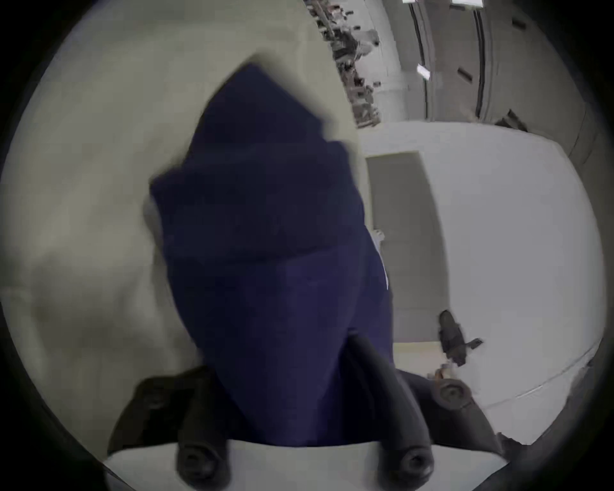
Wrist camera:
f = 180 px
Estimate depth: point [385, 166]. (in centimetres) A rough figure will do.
96 centimetres
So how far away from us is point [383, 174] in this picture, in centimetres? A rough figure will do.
95 centimetres
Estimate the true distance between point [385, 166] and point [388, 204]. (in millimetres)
254 millimetres
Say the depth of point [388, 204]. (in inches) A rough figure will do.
36 inches
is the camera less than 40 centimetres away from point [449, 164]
No
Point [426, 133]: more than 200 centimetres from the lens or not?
No
